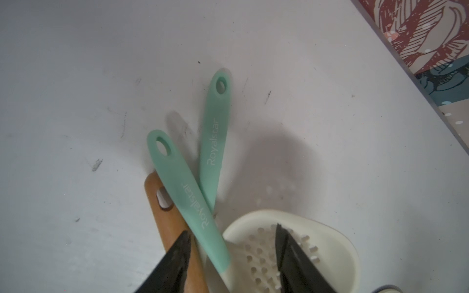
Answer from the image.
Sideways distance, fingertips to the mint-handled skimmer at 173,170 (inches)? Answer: left 1.7 in
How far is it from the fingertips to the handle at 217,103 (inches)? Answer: approximately 3.7 in
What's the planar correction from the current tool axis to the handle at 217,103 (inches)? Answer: left 0.5 in; up 2.1 in
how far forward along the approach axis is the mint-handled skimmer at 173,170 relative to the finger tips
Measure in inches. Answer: approximately 1.3 in
